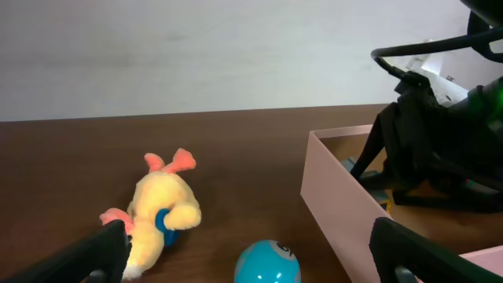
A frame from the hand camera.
Question: Turn the picture a full 360 degrees. Is the plush now to the right or left of the blue ball?
Answer: left

Question: Discarding the one that sits higher in the picture, which of the plush or the blue ball is kept?
Answer: the blue ball

Question: In image terms, which way, right or left, should the gripper shift to go from the plush over to the blue ball?
Answer: right

